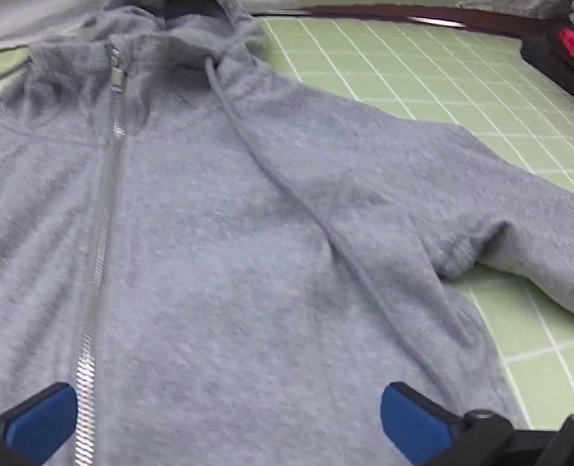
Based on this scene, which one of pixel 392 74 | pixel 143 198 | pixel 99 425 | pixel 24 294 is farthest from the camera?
pixel 392 74

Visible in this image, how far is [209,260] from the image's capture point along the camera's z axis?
223 millimetres

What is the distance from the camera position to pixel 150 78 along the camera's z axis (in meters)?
0.30

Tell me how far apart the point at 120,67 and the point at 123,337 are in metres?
0.20

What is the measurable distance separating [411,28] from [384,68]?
144mm

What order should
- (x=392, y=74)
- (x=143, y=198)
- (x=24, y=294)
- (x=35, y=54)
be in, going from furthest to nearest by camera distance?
(x=392, y=74)
(x=35, y=54)
(x=143, y=198)
(x=24, y=294)

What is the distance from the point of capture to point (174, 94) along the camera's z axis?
32.4 centimetres

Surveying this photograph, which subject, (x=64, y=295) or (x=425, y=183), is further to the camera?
(x=425, y=183)

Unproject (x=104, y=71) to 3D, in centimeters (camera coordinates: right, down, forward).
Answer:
(-12.3, -11.5, 29.6)

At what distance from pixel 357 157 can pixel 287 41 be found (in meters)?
0.21

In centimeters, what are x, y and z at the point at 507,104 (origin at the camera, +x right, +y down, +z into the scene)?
(21.2, -12.4, 40.4)

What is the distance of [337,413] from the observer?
6.90 inches

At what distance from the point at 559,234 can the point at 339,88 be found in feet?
0.68

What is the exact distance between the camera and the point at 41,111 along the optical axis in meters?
0.31

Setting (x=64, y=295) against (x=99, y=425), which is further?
(x=64, y=295)

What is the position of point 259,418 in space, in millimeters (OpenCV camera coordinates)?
(-10, 71, 171)

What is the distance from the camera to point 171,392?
0.17 m

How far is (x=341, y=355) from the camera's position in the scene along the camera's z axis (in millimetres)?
195

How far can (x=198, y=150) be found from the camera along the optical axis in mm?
283

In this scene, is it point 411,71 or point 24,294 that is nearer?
point 24,294

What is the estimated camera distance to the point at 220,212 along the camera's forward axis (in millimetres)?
247

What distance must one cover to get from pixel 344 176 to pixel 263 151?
5.2cm

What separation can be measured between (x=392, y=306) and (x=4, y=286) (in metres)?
0.18
